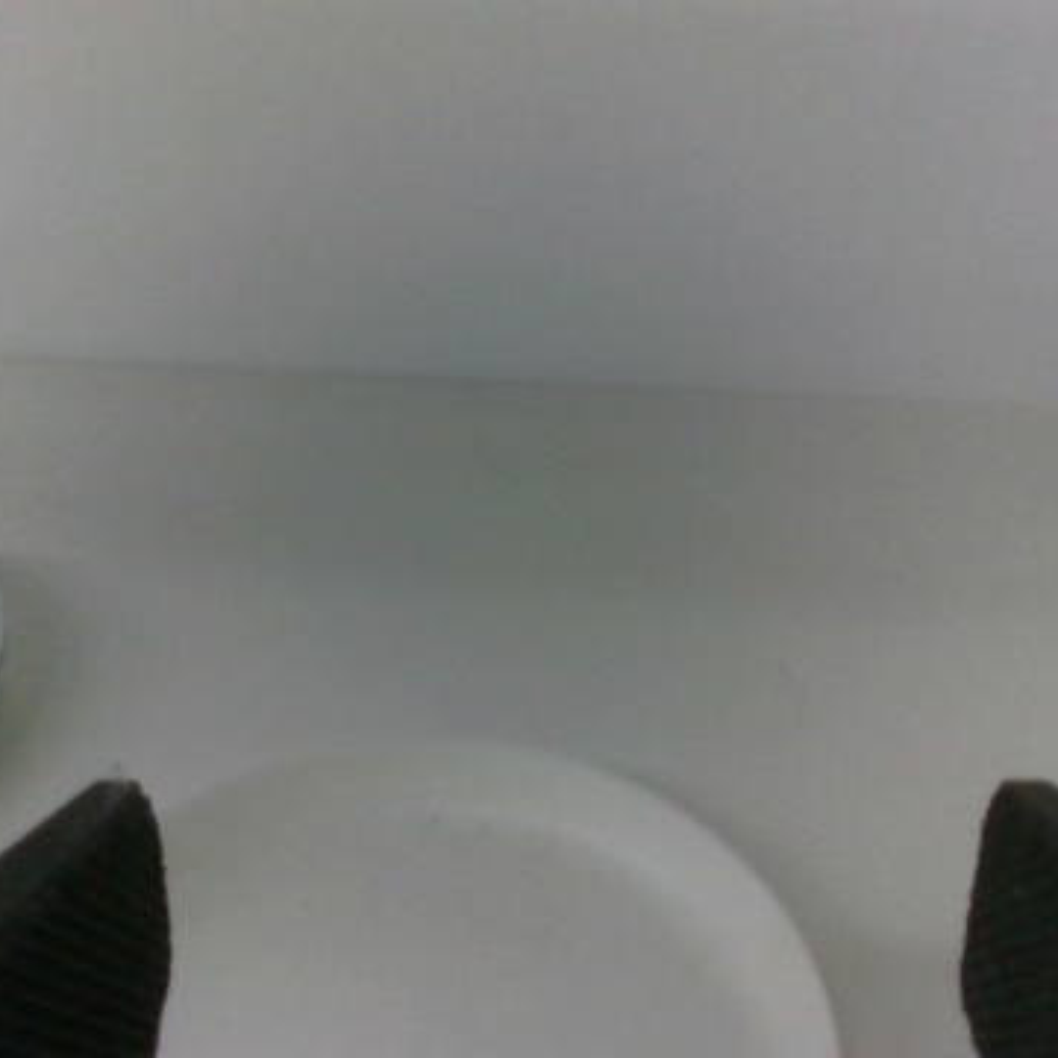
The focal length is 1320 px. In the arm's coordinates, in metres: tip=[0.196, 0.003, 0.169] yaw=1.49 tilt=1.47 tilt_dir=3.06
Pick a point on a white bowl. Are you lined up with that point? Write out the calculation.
White bowl: at (471, 912)
Spot straight below the gripper: below the image
Error right in the image ≈ -0.011 m
Error up in the image ≈ 0.167 m
Image right, in the arm's axes = (cos(yaw), sin(yaw)) = (cos(1.49), sin(1.49)) = (0.081, 0.997)
Image up, in the arm's axes = (-sin(yaw), cos(yaw)) = (-0.997, 0.081)
Move = error right × image right + error up × image up = -0.011 × (0.081, 0.997) + 0.167 × (-0.997, 0.081) = (-0.167, 0.003) m
Goal = tip + move = (0.196, 0.003) + (-0.167, 0.003) = (0.029, 0.006) m
Length of the move = √((-0.167)² + 0.003²) = 0.167 m
Lined up (within 0.02 m)? 0.167 ≥ 0.02, so no
